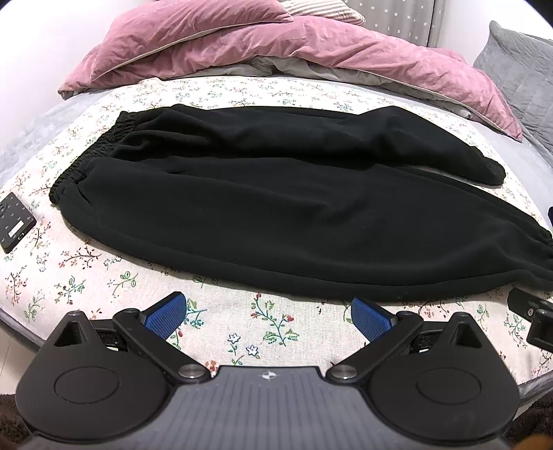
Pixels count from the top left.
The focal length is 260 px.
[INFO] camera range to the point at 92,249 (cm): 22.5
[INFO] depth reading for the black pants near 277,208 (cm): 24.8
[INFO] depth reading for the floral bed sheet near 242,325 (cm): 18.5
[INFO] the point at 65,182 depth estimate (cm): 26.1
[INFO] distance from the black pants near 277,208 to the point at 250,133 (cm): 11.9
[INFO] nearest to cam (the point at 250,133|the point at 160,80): point at 250,133
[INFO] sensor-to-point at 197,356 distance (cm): 16.6
